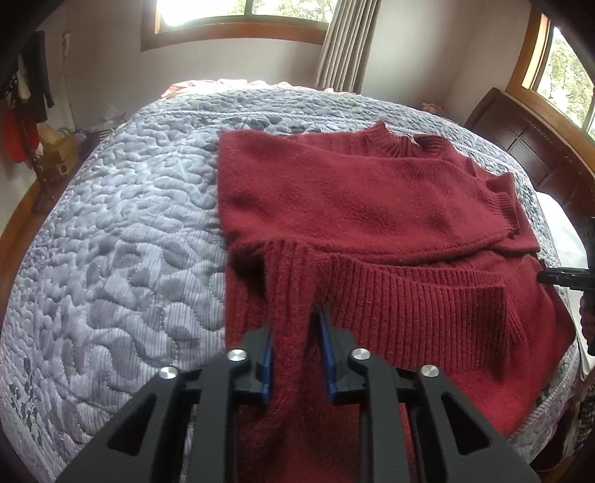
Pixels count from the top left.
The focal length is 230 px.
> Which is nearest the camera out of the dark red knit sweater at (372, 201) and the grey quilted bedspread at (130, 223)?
grey quilted bedspread
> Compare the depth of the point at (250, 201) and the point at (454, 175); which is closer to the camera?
point at (250, 201)
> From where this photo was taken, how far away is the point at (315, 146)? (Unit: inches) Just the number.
9.9
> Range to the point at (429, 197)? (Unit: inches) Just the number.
8.3
